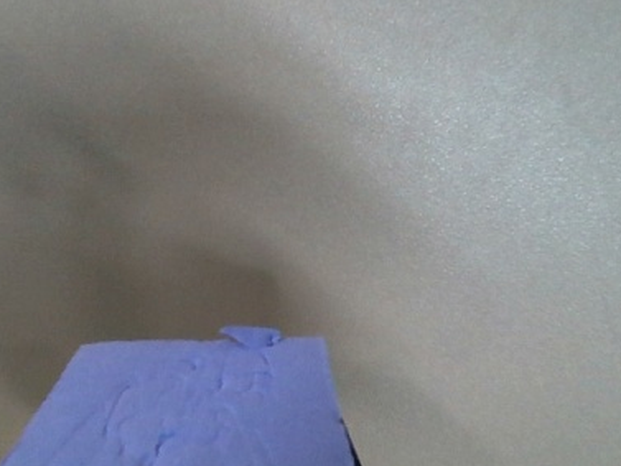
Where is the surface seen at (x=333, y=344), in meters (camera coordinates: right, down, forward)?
(0.007, 0.035, 0.205)

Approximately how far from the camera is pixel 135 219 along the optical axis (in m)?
0.197

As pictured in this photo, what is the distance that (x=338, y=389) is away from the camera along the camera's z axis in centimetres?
20.8

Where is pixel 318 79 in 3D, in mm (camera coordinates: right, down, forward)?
(2, -45, 188)

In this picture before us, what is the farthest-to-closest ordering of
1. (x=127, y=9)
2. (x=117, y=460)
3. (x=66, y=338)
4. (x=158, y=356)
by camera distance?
1. (x=66, y=338)
2. (x=127, y=9)
3. (x=158, y=356)
4. (x=117, y=460)

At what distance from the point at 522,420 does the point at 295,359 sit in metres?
0.100

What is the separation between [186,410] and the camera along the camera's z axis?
0.122 metres

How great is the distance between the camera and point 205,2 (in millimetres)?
183

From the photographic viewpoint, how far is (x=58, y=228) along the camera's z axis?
19.8 centimetres

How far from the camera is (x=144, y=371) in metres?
0.137

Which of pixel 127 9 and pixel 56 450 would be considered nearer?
pixel 56 450

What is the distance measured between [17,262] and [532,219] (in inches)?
6.38

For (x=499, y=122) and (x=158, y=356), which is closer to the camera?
(x=158, y=356)

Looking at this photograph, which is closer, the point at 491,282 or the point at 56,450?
the point at 56,450

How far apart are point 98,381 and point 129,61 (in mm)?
100

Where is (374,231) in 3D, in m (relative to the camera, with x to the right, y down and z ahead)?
(0.019, -0.001, 0.198)

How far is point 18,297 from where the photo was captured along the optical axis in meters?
0.203

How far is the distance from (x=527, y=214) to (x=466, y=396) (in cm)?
6.0

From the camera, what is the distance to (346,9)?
0.184m

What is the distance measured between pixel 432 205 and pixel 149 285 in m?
0.092

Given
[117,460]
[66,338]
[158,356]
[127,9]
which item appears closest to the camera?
[117,460]

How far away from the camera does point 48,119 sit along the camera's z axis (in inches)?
7.51

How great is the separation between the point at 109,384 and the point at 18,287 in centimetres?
9.1
